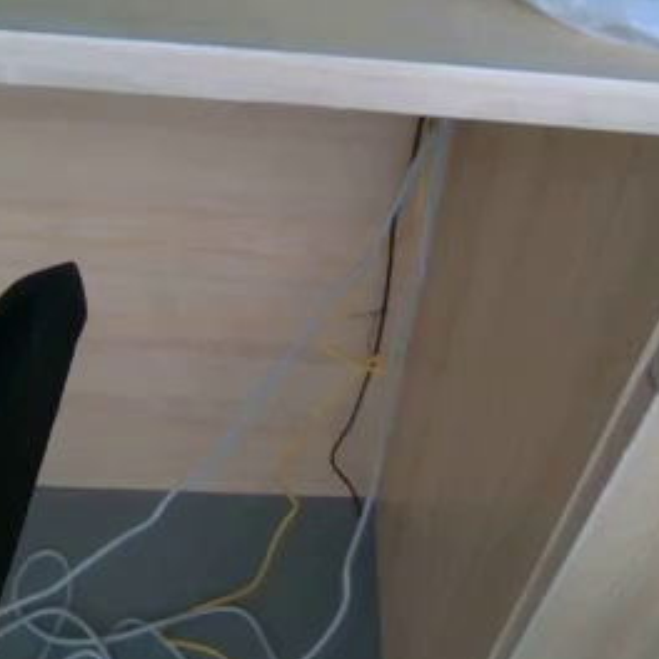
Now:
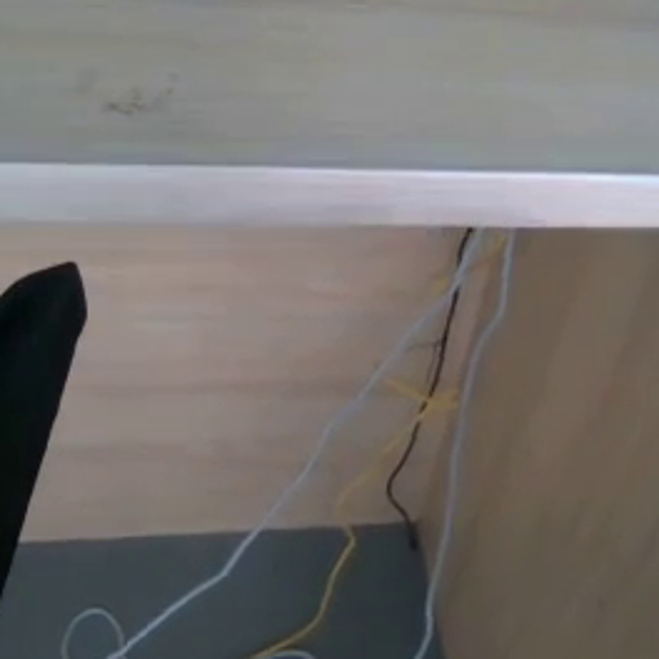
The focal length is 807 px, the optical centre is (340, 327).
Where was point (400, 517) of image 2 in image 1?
[346, 489]
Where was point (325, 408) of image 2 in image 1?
[271, 371]
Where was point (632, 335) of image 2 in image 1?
[500, 293]
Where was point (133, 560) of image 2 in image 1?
[90, 507]
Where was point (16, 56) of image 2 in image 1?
out of view
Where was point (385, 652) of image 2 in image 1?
[317, 617]
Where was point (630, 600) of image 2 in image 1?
[485, 552]
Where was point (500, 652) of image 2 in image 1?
[408, 617]
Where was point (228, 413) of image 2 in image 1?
[177, 368]
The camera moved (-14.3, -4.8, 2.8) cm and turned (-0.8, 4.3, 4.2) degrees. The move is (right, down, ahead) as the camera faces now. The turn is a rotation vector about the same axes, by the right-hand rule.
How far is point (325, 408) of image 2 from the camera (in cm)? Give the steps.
Match in image 1: (271, 371)
Lens distortion: small
Without the rotation = (271, 371) rotated by (0.8, -4.3, -4.2) degrees = (213, 367)
Shift in x = 213 - 325 = -112 px
Pixels from centre = 213 - 340 = -127 px
Depth = (focal length * move right - pixels from centre * move ahead) / shift = (807 * (-14.3) - (-127) * 2.8) / (-112) = (-11540.1 - (-355.6)) / (-112) = -11184.5 / (-112) = 99.9 cm
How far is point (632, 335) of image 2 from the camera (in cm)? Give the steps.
Match in image 1: (500, 293)
Lens distortion: small
Without the rotation = (500, 293) rotated by (0.8, -4.3, -4.2) degrees = (435, 273)
Shift in x = 435 - 632 = -197 px
Pixels from centre = 435 - 340 = 95 px
Depth = (focal length * move right - pixels from centre * move ahead) / shift = (807 * (-14.3) - 95 * 2.8) / (-197) = (-11540.1 - 266) / (-197) = -11806.1 / (-197) = 59.9 cm
